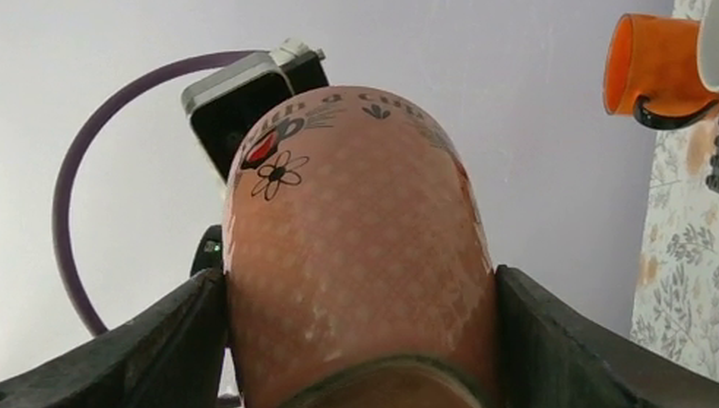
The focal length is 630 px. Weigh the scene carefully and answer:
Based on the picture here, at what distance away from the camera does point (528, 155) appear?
79.4cm

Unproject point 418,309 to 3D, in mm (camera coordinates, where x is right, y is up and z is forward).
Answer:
(11, -20, 119)

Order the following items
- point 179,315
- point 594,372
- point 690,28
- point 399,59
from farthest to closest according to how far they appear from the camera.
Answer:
point 399,59
point 690,28
point 179,315
point 594,372

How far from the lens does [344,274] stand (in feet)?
0.41

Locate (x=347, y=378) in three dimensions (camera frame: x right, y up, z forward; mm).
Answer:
(-2, -31, 114)

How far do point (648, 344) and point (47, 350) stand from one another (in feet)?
2.54

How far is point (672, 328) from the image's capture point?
57.6 cm

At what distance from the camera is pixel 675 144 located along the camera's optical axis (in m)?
0.63

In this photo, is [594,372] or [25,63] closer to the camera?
[594,372]

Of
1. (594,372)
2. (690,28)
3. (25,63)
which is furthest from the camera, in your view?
(25,63)

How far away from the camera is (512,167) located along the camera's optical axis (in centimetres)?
79.7

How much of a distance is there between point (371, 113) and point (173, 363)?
0.248 feet

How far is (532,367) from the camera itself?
112 millimetres

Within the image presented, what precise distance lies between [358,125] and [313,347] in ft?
0.18

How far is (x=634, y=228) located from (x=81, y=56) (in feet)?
2.51

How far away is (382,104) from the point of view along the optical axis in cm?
15.5

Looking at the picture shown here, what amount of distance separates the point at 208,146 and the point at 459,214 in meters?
0.14

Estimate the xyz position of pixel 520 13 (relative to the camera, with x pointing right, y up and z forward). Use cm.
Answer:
(20.3, 23.9, 79.1)

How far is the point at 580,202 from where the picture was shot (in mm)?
787

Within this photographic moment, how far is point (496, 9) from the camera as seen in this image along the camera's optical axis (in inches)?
31.30

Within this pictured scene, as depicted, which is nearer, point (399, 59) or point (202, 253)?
point (202, 253)

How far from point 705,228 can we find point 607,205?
10.05 inches
